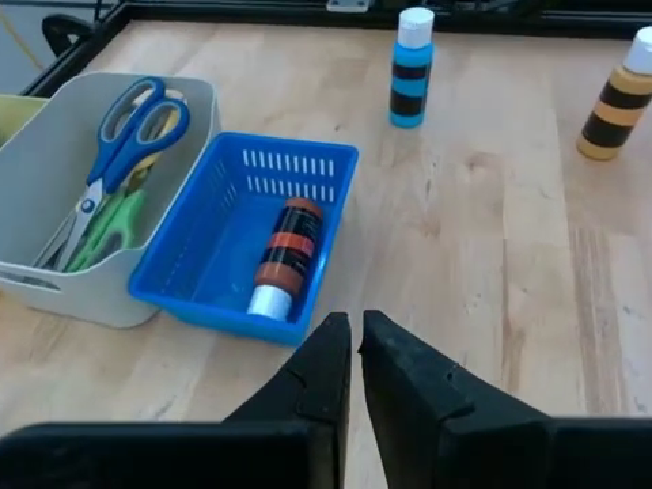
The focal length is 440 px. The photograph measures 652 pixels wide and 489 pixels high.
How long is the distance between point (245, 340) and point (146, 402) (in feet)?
0.240

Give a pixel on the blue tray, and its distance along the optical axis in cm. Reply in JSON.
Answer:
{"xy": [185, 245], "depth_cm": 30.9}

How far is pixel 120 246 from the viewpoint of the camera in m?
0.327

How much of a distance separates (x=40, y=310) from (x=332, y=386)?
13.14 inches

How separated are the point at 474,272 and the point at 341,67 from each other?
0.953 feet

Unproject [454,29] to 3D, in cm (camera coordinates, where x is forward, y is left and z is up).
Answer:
(51.7, -14.9, 25.1)

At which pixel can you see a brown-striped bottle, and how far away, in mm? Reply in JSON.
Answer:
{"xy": [626, 94], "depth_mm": 333}

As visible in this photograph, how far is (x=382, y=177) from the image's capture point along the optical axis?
38.4 centimetres

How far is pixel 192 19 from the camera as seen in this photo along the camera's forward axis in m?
0.580

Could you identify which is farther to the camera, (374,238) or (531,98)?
(531,98)

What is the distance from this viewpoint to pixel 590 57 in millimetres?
472

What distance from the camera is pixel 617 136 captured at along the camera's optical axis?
1.177 ft

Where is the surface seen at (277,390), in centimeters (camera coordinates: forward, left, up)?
(6.6, 0.7, -2.2)

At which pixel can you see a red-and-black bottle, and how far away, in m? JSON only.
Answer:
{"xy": [285, 258], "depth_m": 0.295}

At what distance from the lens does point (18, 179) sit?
32.3 centimetres

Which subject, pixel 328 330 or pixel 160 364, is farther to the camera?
pixel 160 364

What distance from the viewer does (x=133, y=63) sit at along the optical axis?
1.729 feet

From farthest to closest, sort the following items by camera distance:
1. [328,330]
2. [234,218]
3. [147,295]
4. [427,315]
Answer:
[234,218]
[427,315]
[147,295]
[328,330]

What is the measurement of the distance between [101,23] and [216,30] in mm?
149

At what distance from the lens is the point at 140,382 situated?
283 mm
